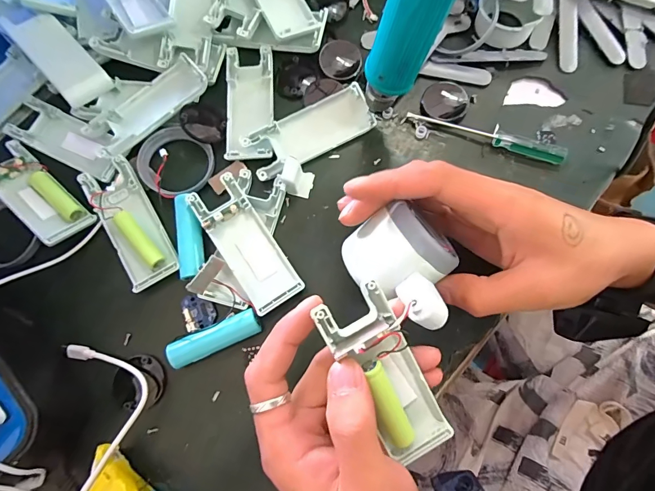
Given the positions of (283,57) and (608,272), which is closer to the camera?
(608,272)

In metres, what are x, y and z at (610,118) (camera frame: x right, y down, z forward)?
(0.230, -0.103, 0.318)

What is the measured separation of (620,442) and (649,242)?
22.9 cm

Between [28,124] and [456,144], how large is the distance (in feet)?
1.20

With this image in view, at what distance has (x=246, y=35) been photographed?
0.32 m

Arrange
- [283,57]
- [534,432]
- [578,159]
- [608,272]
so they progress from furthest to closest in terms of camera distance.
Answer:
[534,432] → [283,57] → [578,159] → [608,272]

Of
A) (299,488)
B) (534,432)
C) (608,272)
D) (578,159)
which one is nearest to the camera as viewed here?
(299,488)

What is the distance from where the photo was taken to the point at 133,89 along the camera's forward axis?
1.120ft

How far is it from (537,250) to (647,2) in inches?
10.80

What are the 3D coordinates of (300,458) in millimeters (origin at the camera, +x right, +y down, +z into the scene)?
(-13, 105, 194)

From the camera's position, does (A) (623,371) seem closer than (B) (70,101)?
No

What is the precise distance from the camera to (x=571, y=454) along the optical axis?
405 mm

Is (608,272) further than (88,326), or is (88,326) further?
(88,326)

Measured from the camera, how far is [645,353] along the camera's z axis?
0.43 m

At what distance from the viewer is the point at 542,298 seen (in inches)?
8.83

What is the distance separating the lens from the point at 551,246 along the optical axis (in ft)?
0.72

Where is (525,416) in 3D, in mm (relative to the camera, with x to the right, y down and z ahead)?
(222, 192, 439)

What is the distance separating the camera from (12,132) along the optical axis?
326 mm

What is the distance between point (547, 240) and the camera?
0.714ft

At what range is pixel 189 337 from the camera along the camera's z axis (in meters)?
0.28

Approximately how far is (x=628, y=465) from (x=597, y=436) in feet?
0.18

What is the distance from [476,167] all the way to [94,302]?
13.00 inches

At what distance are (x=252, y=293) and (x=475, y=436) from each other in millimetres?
335
